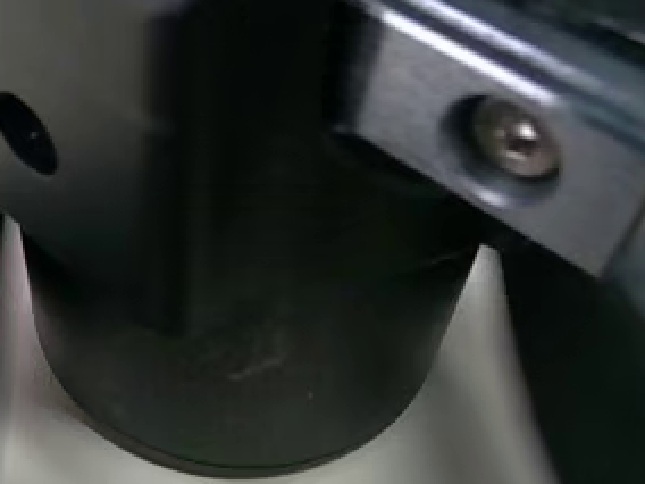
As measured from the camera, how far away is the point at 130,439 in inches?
3.51

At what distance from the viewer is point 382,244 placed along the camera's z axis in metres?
0.07

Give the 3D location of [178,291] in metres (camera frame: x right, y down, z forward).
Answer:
(-0.010, 0.003, 0.060)

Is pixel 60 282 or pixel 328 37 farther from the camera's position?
pixel 60 282

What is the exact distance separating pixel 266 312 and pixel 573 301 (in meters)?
0.03

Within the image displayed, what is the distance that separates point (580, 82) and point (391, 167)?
0.050 ft

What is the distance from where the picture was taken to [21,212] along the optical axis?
63 millimetres

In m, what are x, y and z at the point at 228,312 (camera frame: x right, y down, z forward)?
(-0.007, 0.005, 0.065)

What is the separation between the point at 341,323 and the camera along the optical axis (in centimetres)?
7.7

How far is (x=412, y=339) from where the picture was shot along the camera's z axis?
0.273 ft

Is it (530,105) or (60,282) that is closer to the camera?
(530,105)

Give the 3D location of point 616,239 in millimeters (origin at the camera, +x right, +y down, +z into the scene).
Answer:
(16, 0, 55)

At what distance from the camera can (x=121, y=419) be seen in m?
0.09

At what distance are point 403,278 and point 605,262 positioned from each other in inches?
0.88

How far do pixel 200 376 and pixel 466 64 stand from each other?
38mm

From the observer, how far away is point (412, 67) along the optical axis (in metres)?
0.05

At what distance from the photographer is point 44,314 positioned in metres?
0.09

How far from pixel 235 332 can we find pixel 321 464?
27 millimetres

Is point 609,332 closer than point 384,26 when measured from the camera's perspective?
No

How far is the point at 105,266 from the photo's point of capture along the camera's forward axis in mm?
61
